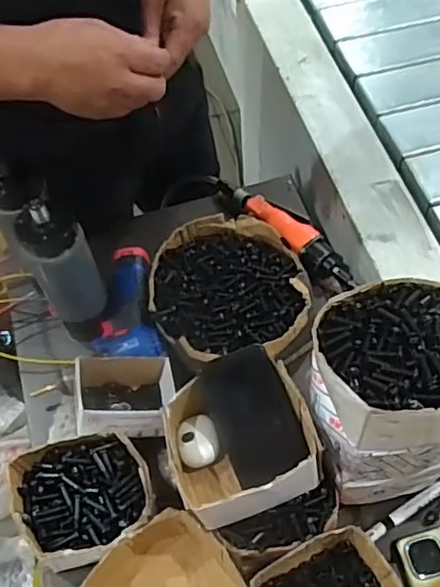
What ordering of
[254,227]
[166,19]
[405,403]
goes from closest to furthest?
1. [405,403]
2. [166,19]
3. [254,227]

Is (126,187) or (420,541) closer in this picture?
(420,541)

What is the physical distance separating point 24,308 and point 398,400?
0.604m

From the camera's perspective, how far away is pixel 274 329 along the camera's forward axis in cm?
78.3

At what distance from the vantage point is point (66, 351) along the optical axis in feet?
2.774

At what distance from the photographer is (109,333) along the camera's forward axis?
0.830 metres

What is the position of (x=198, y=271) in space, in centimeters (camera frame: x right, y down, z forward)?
(-2.9, -2.9, 84.4)

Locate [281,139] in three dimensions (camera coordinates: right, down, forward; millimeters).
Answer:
(115, -280, 1146)

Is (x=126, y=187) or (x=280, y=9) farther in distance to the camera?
(x=280, y=9)

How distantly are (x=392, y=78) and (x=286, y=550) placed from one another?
82.0 cm

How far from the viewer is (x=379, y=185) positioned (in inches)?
35.47

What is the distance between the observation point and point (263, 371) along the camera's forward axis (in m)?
0.632

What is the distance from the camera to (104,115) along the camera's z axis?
0.659m

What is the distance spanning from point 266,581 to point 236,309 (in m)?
0.346

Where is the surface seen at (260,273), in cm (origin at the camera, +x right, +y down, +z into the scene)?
(5.6, -2.6, 83.5)

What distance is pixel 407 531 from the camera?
66.9cm

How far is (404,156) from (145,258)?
0.422m

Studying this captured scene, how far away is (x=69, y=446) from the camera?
27.76 inches

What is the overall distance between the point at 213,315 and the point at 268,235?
0.150 meters

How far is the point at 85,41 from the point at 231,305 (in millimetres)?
351

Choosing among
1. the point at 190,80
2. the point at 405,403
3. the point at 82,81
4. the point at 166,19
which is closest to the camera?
the point at 405,403

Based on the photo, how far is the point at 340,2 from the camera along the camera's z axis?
1.291m
